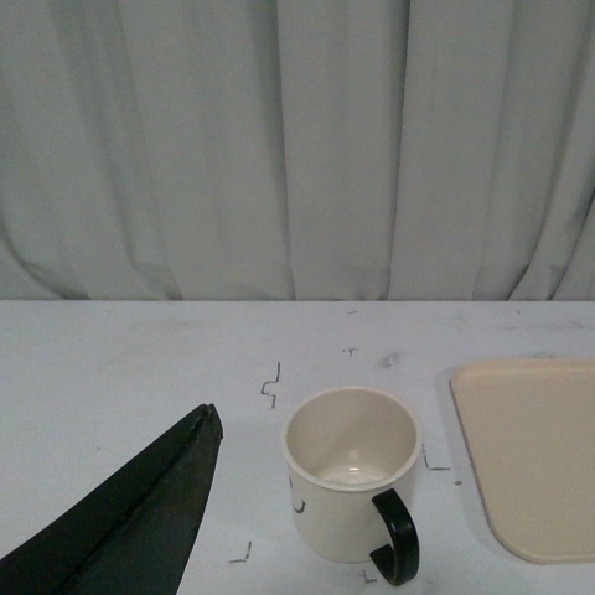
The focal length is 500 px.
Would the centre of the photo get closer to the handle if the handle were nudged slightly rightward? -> No
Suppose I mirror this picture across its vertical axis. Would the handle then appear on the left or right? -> Left
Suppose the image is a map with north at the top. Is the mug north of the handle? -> Yes
